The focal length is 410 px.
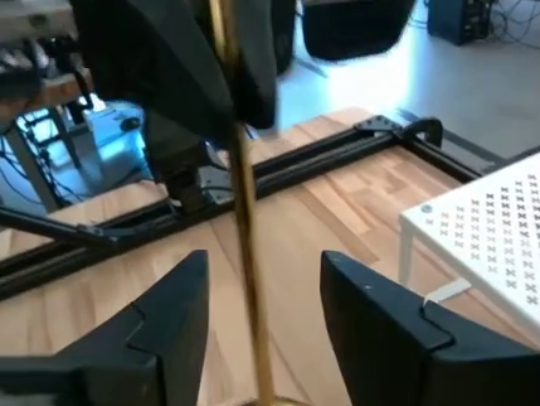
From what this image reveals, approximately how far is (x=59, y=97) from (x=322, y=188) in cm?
117.0

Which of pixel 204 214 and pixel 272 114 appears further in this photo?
pixel 204 214

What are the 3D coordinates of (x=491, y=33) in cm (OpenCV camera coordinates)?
(170.6, -131.1, 329.2)

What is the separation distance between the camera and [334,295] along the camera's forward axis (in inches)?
3.81

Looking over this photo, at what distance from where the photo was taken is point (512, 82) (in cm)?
261.6

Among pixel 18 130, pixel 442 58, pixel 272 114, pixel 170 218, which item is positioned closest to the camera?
pixel 272 114

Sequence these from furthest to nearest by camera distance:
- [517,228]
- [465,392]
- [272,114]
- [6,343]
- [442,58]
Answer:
1. [442,58]
2. [6,343]
3. [517,228]
4. [272,114]
5. [465,392]

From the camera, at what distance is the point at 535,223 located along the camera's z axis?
0.344m

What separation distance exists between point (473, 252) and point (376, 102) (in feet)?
8.293

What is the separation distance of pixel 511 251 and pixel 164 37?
1.011 ft

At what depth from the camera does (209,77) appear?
0.392 feet

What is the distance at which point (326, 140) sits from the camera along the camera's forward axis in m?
0.733

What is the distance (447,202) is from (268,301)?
22.9 centimetres

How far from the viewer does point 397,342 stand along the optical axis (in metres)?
0.071

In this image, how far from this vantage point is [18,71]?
0.135 meters

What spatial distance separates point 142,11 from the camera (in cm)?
11.6

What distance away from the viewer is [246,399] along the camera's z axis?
0.400m

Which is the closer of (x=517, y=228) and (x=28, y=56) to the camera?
(x=28, y=56)

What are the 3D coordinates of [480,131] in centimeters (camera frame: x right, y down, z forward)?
(109.5, -37.3, 223.0)

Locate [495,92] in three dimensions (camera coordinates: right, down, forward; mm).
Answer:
(1335, -656, 2540)

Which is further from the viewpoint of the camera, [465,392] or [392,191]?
[392,191]

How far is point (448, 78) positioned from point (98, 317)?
2871 millimetres

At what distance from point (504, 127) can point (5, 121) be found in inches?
91.45
